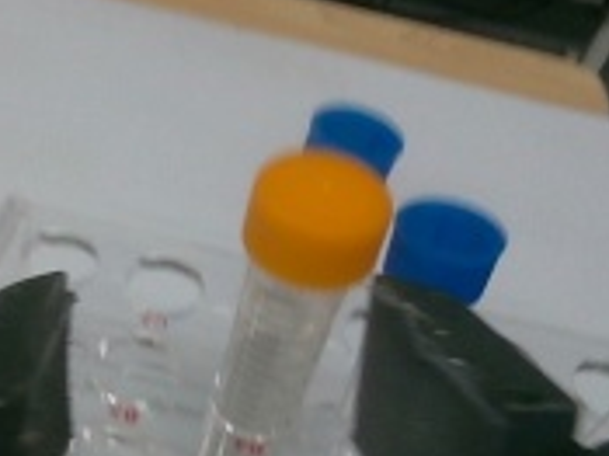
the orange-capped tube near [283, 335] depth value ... 11.2 cm
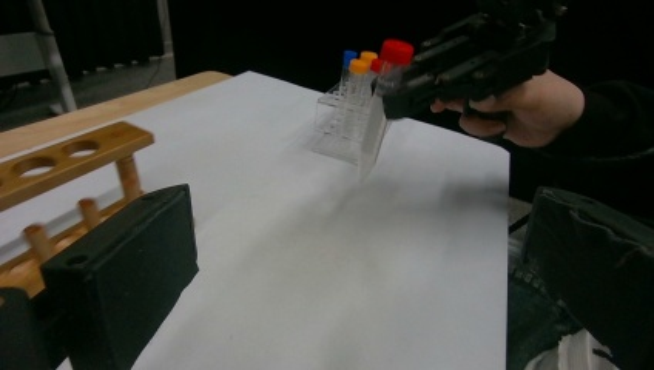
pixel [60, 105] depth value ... 161.4 cm
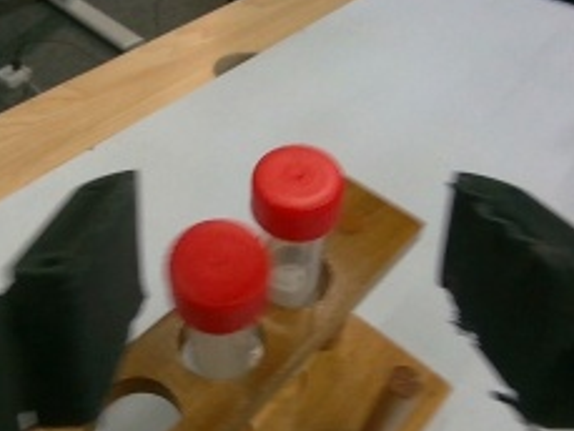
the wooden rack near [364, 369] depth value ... 22.0 cm
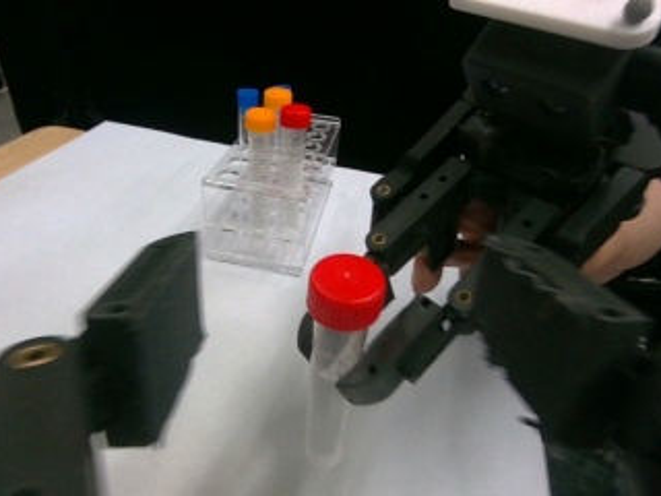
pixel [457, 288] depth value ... 14.9 cm
